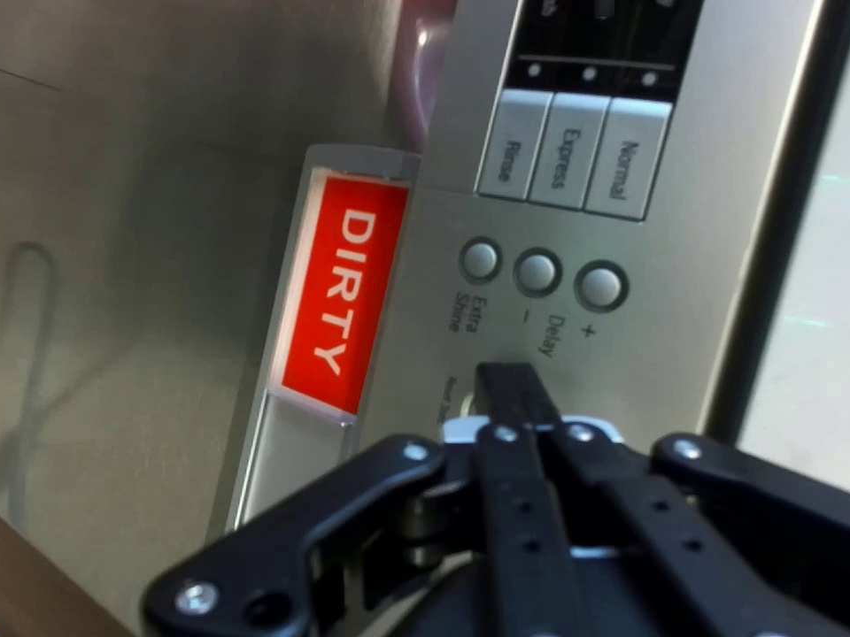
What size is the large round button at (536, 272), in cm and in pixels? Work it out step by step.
True size ≈ 1.2 cm
Edges: (514, 272), (560, 272)
Size in pixels = 560 - 514 = 46 px
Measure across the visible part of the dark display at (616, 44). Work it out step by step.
True size ≈ 4.6 cm
Edges: (515, 36), (687, 50)
Size in pixels = √((687 - 515)² + (50 - 36)²) = 173 px
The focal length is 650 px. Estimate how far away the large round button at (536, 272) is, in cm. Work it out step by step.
Distance = focal length · true size / size in pixels = 650 · 1.2 / 46 = 17.0 cm
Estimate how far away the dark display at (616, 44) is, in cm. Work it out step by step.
Distance = focal length · true size / size in pixels = 650 · 4.6 / 173 = 17.3 cm
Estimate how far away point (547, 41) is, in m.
0.179
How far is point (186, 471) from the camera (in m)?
0.282
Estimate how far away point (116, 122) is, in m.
0.324
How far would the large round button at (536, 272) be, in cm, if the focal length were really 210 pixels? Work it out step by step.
Distance = focal length · true size / size in pixels = 210 · 1.2 / 46 = 5.5 cm
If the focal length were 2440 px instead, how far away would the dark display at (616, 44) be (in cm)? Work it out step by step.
Distance = focal length · true size / size in pixels = 2440 · 4.6 / 173 = 64.9 cm
